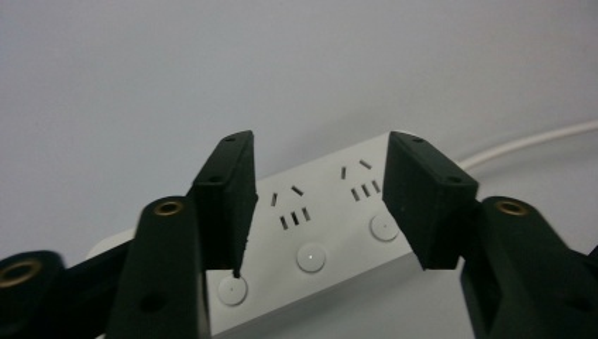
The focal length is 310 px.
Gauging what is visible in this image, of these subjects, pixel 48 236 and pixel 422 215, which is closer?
pixel 422 215

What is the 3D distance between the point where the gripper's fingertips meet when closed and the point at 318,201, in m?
0.07

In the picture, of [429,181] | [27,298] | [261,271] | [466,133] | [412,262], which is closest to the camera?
[27,298]

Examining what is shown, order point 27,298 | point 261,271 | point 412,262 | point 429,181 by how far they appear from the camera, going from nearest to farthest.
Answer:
point 27,298 < point 429,181 < point 261,271 < point 412,262

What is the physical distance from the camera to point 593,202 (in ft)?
0.63

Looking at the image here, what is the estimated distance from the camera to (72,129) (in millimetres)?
239

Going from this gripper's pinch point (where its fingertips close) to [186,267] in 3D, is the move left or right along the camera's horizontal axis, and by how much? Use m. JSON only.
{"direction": "left", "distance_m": 0.026}

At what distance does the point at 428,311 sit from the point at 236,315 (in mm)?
107

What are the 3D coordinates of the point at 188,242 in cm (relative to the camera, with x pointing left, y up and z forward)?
(2.3, -1.5, 6.5)

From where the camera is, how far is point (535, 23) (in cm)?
25.9

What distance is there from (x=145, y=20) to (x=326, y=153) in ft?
0.72

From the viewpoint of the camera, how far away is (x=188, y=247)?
6.3cm

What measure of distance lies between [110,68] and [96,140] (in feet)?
0.24

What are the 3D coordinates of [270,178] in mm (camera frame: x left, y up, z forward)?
(17, -5, 178)

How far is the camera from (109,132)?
236mm

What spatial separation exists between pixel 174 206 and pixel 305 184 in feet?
0.34

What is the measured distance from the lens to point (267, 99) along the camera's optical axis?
241mm

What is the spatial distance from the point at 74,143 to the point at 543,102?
14.02 inches

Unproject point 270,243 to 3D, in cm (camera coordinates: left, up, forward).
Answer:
(1.5, -3.9, 16.3)

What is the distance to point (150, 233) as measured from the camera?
0.219 feet

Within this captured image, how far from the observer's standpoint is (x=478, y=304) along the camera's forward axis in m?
0.07

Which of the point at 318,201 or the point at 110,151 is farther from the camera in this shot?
the point at 110,151

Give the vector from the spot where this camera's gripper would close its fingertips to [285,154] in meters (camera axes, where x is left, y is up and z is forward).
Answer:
(0.014, 0.006, 0.112)

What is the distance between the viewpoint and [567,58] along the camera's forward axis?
0.24m

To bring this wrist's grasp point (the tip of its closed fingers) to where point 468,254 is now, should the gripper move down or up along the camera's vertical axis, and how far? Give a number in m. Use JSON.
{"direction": "down", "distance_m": 0.027}

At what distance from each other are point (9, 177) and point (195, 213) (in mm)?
240
